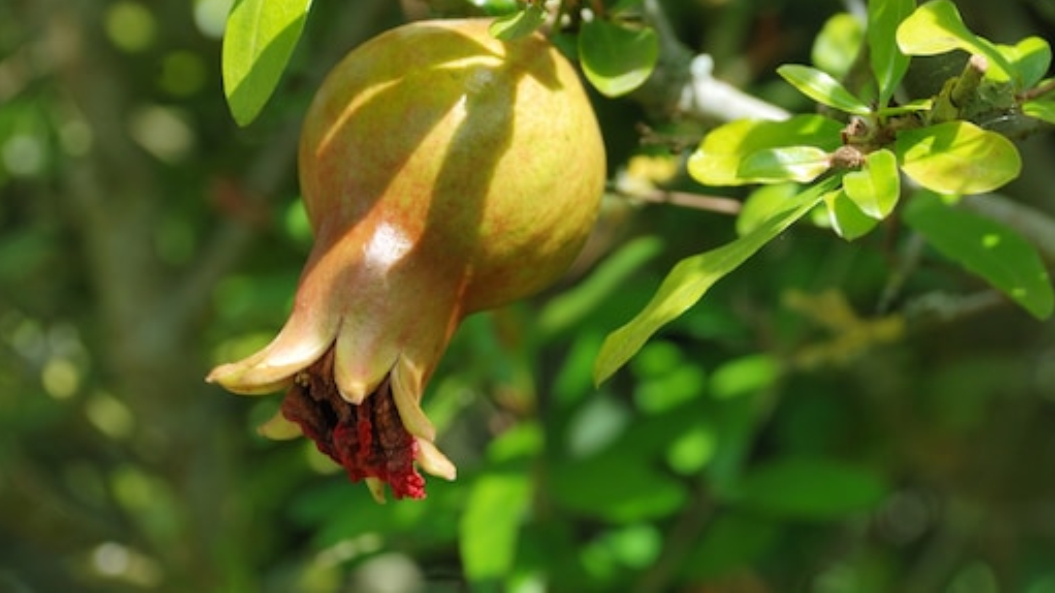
The unripe pomegranate located at [420, 230] width?
(a) 9.0 cm
(b) 4.4 cm

(b) 4.4 cm

Tell me the actual length of the unripe pomegranate located at [420, 230].
(a) 7.3 cm
(b) 25.8 cm
(c) 3.9 cm
(d) 13.7 cm

(a) 7.3 cm

